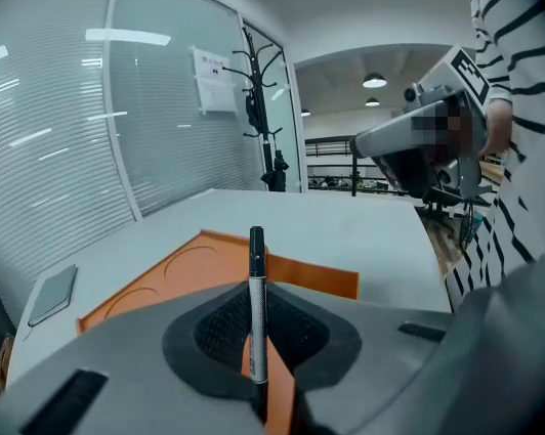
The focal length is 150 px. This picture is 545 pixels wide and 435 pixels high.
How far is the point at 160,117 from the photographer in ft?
1.973

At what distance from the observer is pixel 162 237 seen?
42.6 cm

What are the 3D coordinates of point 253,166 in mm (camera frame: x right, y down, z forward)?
(-164, -455, 1315)

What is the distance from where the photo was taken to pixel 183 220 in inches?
21.14

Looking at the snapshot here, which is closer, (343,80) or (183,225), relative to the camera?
(183,225)

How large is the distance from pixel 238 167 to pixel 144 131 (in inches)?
27.93

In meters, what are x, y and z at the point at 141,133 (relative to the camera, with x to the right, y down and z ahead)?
(-0.641, -0.412, 0.547)

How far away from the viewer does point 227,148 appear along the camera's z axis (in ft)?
3.429

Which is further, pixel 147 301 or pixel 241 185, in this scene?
pixel 241 185

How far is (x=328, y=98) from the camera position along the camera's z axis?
2848 millimetres

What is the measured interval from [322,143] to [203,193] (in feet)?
7.051

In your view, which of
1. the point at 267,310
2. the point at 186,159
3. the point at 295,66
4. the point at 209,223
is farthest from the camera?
the point at 295,66

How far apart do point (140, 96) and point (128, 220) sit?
636mm

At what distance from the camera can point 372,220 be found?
37.8 cm

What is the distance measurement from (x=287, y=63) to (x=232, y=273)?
8.619 ft

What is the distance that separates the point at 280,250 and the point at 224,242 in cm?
12.9

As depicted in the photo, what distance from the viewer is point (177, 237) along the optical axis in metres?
0.419

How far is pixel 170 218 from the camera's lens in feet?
1.887

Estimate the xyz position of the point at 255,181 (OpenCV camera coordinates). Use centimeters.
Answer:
(-15.2, -32.8, 137.7)

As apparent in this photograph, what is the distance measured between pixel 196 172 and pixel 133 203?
0.411 m

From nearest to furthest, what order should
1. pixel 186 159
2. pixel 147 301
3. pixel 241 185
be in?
1. pixel 147 301
2. pixel 186 159
3. pixel 241 185

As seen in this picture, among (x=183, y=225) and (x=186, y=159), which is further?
(x=186, y=159)

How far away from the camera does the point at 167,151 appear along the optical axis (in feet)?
2.254
